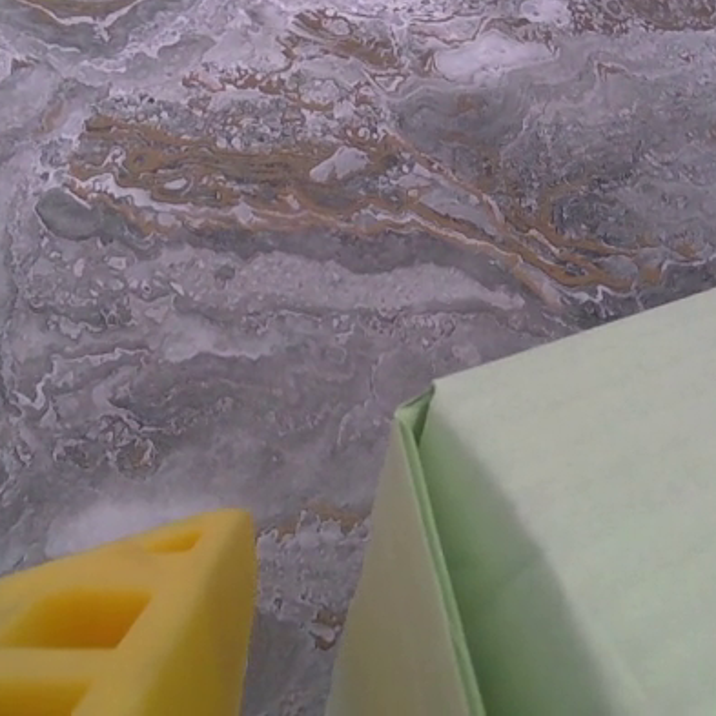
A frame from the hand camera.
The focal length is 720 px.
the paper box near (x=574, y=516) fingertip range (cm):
4
